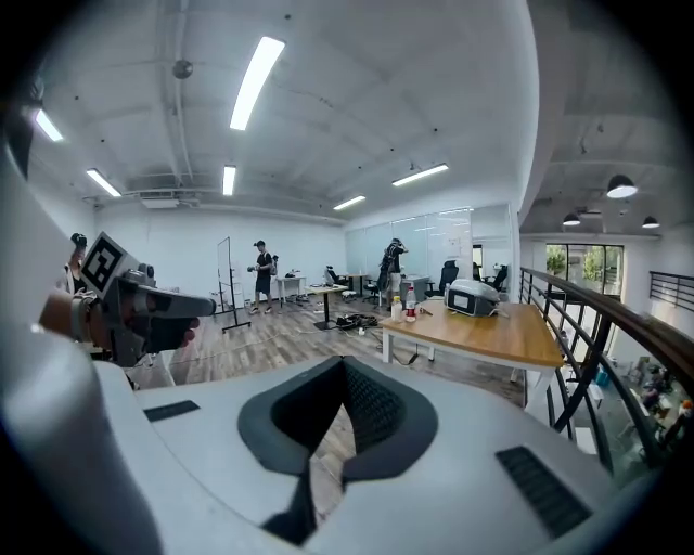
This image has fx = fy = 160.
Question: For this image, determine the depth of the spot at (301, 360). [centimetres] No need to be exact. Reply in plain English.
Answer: The z-distance from the camera to the spot at (301, 360) is 189 centimetres.

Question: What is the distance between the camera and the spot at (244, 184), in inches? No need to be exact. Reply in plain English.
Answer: The camera sees the spot at (244, 184) at a depth of 154 inches.

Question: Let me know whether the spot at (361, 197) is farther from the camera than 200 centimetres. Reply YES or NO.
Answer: YES

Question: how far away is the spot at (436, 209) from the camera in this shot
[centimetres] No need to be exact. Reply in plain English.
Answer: The spot at (436, 209) lies at roughly 381 centimetres from the camera.

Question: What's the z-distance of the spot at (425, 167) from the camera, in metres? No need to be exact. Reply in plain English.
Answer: Measured from the camera, the spot at (425, 167) is 3.75 metres away.

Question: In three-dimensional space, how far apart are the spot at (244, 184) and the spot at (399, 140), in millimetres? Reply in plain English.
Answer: Straight-line distance, the spot at (244, 184) to the spot at (399, 140): 4225 millimetres.

